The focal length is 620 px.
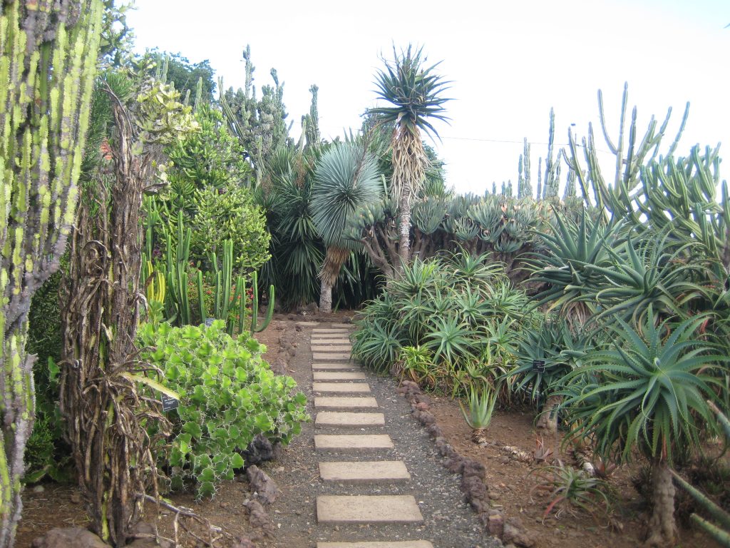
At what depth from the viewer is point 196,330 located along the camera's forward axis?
4.92 m

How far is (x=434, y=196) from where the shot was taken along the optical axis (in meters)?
12.8

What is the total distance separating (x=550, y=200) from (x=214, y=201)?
860cm

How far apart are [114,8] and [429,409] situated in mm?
5448

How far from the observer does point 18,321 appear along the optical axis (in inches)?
110

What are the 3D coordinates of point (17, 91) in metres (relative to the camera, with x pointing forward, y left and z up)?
(2.71, 1.52, 0.80)

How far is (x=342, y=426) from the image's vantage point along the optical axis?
5.96 m

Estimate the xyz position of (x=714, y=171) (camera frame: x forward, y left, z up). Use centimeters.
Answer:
(480, -271, 79)

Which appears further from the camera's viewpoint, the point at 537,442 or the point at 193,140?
the point at 193,140

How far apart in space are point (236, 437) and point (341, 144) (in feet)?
34.3

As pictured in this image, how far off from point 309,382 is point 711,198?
190 inches

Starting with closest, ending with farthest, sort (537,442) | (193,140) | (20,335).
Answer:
(20,335), (537,442), (193,140)

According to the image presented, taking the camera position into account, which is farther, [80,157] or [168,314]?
[168,314]

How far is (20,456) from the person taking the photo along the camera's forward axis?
9.18 feet

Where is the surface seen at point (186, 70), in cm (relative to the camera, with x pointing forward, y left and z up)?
(3356, 968, 1103)

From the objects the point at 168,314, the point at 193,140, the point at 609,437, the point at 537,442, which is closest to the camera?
the point at 609,437

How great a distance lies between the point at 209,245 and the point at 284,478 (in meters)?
5.85

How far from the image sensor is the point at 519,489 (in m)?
4.57

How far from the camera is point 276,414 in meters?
4.74

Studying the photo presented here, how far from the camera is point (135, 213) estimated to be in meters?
3.28

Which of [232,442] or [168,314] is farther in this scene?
[168,314]

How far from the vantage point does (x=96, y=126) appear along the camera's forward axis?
6.86 metres

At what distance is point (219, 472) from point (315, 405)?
2501 millimetres
